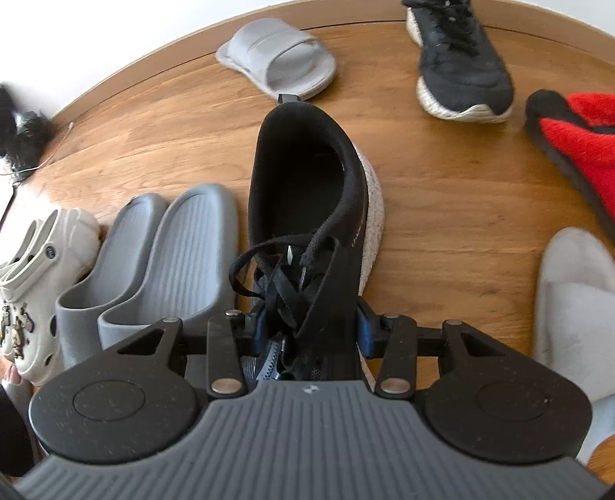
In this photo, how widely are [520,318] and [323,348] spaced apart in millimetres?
151

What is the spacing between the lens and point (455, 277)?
0.602 feet

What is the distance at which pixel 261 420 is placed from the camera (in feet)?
0.156

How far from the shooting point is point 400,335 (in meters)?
0.085

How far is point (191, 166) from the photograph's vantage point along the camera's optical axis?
0.290 m

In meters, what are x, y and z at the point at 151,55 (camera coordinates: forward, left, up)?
(0.376, 0.288, 0.344)

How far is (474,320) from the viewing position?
0.170m

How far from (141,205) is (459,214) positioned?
12.15 inches

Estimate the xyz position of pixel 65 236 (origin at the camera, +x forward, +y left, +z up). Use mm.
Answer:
(239, 279, 12)

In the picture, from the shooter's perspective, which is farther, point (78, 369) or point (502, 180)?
point (502, 180)

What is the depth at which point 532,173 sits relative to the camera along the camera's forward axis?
190mm

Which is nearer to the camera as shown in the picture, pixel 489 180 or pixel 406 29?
pixel 489 180

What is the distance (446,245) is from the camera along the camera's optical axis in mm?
193

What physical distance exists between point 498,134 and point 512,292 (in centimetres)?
14.6

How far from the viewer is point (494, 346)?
0.231 ft

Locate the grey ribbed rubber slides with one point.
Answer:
(185, 246)

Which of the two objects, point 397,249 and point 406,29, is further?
point 406,29
